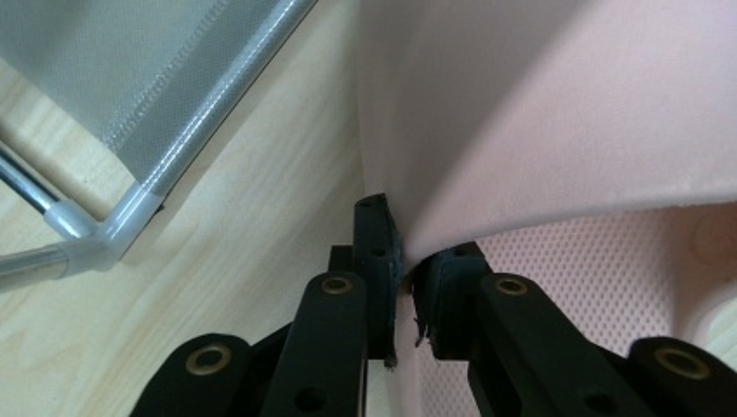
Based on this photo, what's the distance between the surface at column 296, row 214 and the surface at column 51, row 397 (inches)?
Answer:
about 5.0 inches
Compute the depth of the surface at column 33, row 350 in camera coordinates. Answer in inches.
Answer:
about 5.9 inches
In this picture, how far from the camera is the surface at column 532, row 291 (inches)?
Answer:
about 2.9 inches
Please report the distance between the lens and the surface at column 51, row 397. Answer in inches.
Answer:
about 6.0 inches
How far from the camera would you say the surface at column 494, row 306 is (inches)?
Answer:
about 2.7 inches
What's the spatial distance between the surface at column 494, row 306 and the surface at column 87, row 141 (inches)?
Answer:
about 6.1 inches
